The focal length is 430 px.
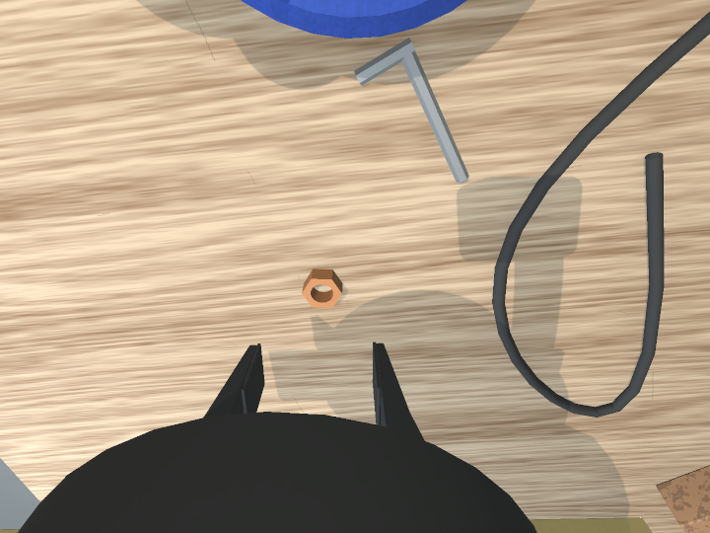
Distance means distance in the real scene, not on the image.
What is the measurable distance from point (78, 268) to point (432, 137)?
0.136 metres

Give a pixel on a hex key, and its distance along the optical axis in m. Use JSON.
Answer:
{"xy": [423, 95], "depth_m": 0.122}

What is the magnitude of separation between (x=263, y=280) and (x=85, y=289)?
0.070 m

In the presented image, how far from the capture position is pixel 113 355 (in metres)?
0.184

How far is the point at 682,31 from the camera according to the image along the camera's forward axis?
11.7 cm

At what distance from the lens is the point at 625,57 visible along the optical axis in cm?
12.0

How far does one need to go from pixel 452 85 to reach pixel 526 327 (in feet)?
0.327

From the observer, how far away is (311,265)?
0.519ft

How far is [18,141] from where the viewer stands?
0.135 meters

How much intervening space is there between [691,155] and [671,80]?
2.7cm

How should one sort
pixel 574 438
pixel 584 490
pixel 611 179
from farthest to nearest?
pixel 584 490, pixel 574 438, pixel 611 179

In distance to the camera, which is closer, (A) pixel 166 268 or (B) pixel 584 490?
(A) pixel 166 268

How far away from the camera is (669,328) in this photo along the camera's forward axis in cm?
17.2

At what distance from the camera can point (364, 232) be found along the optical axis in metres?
0.151

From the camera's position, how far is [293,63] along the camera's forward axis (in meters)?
0.122

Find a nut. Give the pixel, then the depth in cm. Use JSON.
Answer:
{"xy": [322, 296], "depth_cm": 16.2}

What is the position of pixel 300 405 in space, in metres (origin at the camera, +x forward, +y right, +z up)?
(0.199, -0.025, -0.064)

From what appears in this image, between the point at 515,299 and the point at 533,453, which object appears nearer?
the point at 515,299

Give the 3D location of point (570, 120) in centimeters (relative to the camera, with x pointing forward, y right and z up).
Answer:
(13.0, 6.5, 4.4)
